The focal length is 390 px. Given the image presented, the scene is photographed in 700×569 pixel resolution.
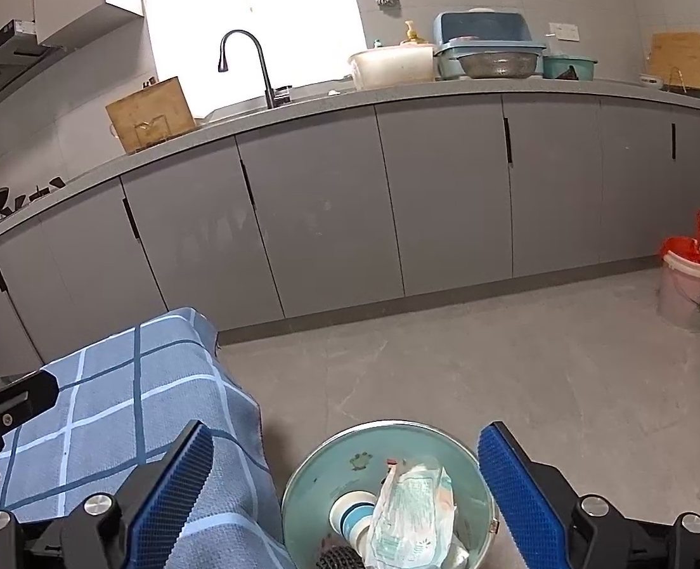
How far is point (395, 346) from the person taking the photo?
1247 mm

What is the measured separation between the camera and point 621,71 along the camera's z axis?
4.822 ft

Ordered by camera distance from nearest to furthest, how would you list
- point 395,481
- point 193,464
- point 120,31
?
point 193,464 < point 395,481 < point 120,31

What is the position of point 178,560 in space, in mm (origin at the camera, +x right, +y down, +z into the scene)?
(-121, 190, 205)

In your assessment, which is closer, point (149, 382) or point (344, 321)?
point (149, 382)

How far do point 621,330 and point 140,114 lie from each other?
2.000 meters

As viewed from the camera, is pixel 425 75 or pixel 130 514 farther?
pixel 425 75

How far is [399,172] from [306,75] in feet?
2.496

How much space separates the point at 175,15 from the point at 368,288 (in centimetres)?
153.2

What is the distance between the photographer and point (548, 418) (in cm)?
85.0

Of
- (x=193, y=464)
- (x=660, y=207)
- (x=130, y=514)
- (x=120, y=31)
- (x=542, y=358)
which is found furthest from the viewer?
(x=120, y=31)

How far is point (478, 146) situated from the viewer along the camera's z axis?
1.142 m

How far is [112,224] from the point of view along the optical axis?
118.4 cm

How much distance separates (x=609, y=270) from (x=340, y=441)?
1.435 meters

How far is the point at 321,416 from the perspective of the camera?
3.370 ft

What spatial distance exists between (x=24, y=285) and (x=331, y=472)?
1.607 m

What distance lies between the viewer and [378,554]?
318 millimetres

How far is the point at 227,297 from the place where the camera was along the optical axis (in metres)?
1.330

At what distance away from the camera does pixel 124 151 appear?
158.9cm

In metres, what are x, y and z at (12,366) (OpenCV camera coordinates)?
(-1.712, 0.360, 1.406)

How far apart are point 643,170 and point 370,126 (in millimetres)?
1066

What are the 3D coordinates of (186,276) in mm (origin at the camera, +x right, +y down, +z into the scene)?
(-567, -35, 1286)

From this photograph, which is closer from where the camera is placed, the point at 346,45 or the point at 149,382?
the point at 149,382
